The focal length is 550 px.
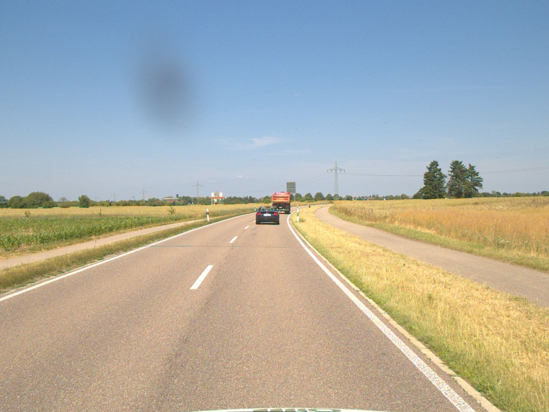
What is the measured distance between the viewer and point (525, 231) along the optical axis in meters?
20.1

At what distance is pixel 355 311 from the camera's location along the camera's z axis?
8.16 meters

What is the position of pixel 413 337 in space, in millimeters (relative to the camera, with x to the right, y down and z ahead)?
(1661, 1494, 6654)

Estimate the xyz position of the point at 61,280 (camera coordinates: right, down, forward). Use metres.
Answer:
(-4.22, 1.41, 10.93)

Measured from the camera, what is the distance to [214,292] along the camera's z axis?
382 inches

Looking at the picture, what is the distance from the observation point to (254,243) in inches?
857

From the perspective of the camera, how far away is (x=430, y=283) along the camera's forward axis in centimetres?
1122

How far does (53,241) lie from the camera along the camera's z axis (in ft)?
97.5

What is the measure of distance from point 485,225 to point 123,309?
66.8 feet

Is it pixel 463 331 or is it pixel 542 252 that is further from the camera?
pixel 542 252

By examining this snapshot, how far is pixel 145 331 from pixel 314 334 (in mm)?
2028

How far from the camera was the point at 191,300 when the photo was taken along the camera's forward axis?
29.0ft

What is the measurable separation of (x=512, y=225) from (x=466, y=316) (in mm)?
16435

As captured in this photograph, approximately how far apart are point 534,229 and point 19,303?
56.9 ft

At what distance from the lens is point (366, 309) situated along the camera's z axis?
8358 mm

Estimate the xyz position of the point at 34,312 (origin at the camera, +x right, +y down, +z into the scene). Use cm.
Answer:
(-341, 144, 785)

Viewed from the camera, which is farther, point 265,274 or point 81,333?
point 265,274

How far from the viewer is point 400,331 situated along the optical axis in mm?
6908

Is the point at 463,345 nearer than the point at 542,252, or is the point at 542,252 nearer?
the point at 463,345

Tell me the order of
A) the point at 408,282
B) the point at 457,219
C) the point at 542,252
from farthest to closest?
the point at 457,219
the point at 542,252
the point at 408,282

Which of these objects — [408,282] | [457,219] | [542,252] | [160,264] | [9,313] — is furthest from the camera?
[457,219]

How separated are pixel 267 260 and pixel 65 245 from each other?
55.1 feet

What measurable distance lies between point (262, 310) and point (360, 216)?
1996 inches
